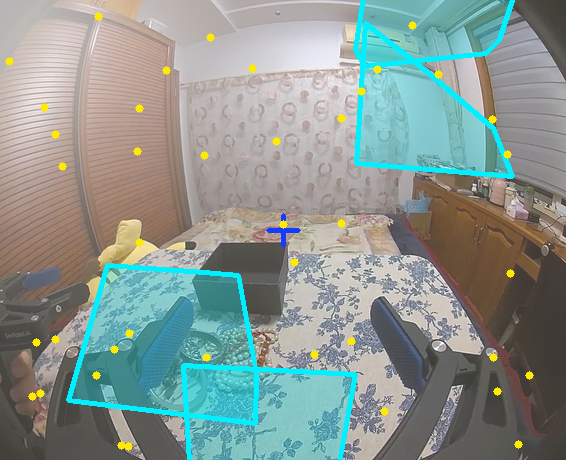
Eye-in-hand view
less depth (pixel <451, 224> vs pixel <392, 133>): pixel <451, 224>
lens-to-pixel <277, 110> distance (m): 1.89
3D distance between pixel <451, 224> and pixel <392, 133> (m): 1.07
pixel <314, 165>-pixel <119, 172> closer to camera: pixel <119, 172>
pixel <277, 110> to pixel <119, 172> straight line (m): 1.62
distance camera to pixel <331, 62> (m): 1.61
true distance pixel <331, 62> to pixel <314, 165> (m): 1.15
